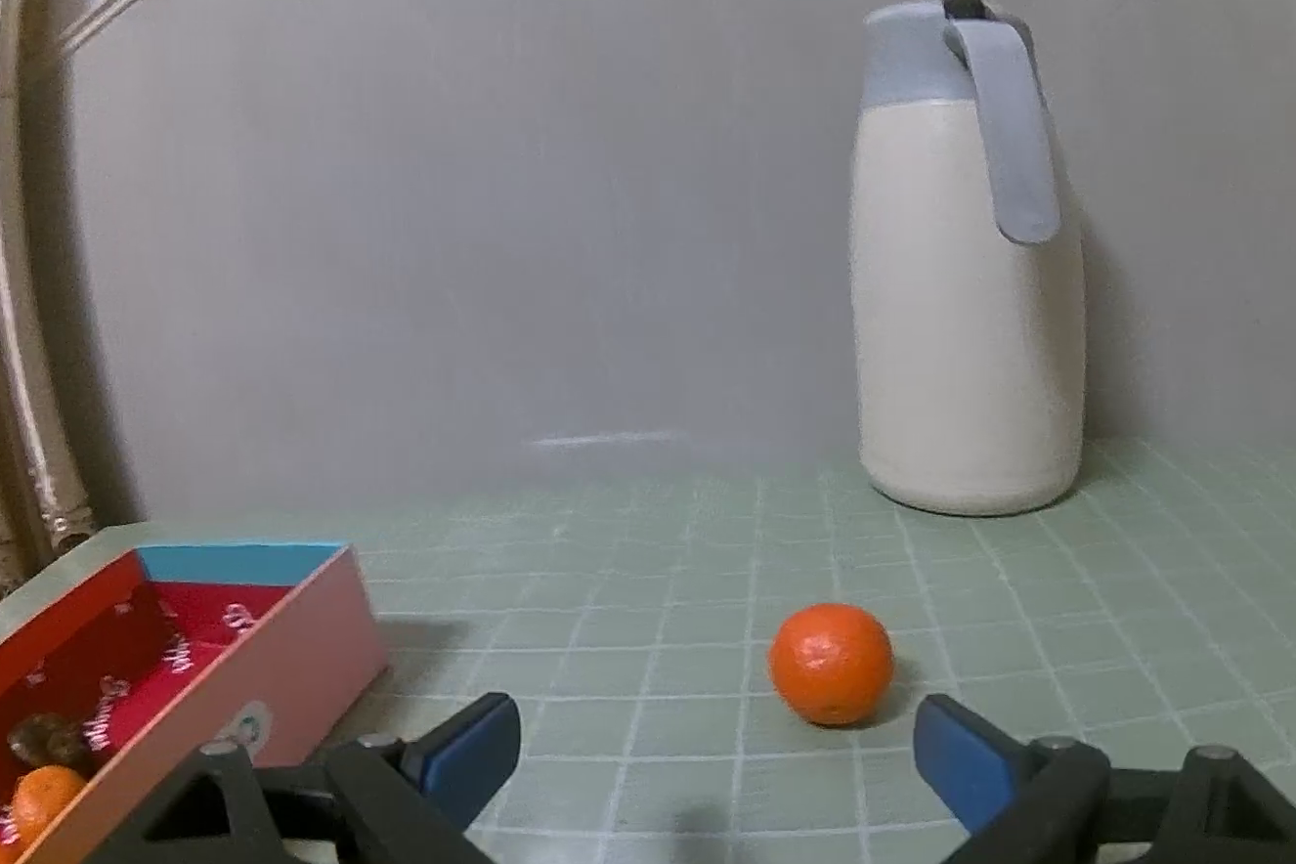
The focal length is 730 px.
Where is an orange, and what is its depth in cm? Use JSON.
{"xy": [833, 664], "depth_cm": 22.5}
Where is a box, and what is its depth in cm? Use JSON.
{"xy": [187, 646], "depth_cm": 32.1}
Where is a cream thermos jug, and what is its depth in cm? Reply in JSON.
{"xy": [969, 280], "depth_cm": 32.1}
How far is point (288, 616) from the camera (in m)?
0.235
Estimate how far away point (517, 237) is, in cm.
47.5
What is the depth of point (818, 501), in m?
0.421
